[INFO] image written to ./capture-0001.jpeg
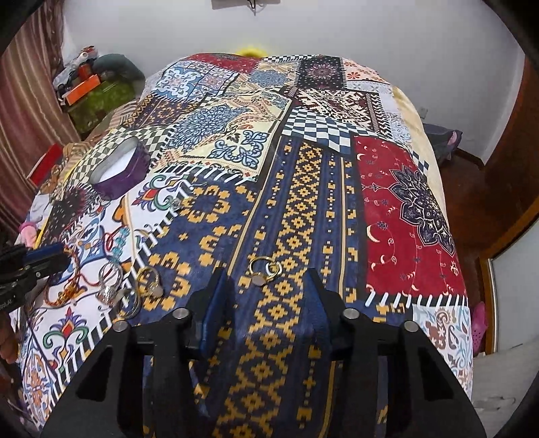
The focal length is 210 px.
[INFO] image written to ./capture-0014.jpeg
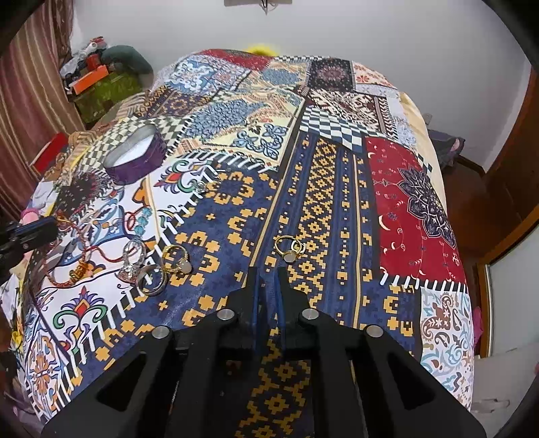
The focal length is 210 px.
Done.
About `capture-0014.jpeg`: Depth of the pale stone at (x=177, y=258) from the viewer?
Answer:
about 5.1 inches
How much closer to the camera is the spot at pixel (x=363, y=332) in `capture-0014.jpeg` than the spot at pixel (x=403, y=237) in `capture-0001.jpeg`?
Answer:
3.0 inches
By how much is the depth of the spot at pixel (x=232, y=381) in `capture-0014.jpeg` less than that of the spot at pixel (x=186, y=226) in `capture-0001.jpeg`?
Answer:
2.8 inches
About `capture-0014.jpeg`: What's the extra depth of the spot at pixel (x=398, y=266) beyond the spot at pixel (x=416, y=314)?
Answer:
about 1.1 inches
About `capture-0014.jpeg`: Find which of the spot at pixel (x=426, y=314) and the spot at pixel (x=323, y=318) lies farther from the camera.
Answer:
the spot at pixel (x=426, y=314)
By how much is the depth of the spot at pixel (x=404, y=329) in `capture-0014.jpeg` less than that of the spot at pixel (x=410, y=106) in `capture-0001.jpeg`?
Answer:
11.2 inches
